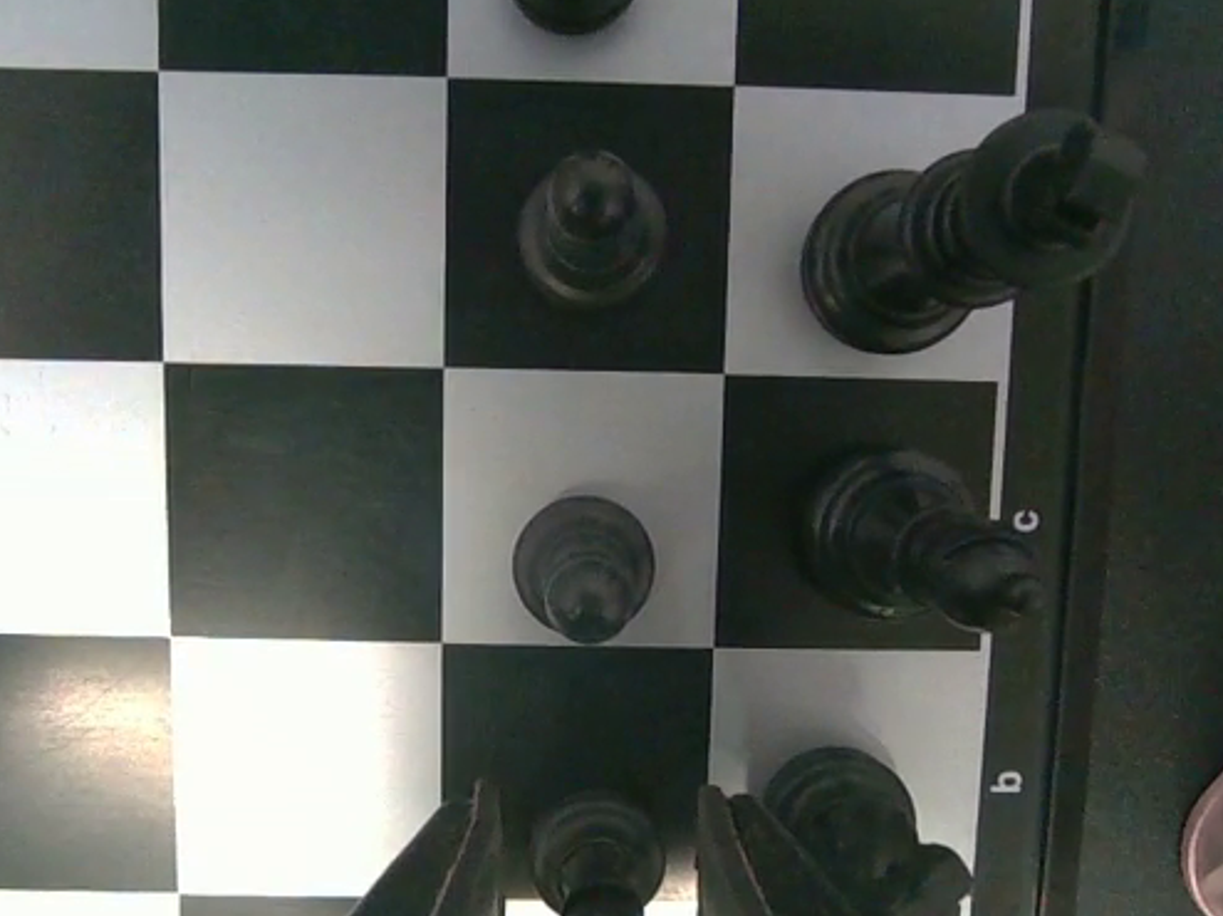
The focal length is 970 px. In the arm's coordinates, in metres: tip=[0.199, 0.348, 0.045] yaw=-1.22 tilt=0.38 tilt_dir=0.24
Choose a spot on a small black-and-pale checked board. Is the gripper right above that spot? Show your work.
Small black-and-pale checked board: at (191, 399)
Going straight down, the gripper lands at: (599, 823)
Offset right in the picture ≈ -0.044 m
Offset up in the picture ≈ 0.045 m
Picture right, in the arm's axes = (cos(yaw), sin(yaw)) = (cos(-1.22), sin(-1.22)) = (0.344, -0.939)
Picture up, in the arm's axes = (-sin(yaw), cos(yaw)) = (0.939, 0.344)
Move = offset right * picture right + offset up * picture up = -0.044 * (0.344, -0.939) + 0.045 * (0.939, 0.344) = (0.027, 0.057) m
Goal = tip + move = (0.199, 0.348) + (0.027, 0.057) = (0.226, 0.405) m
Distance to move = sqrt(0.027^2 + 0.057^2) = 0.063 m
Lined up (within 0.02 m)? 0.063 >= 0.02, so no
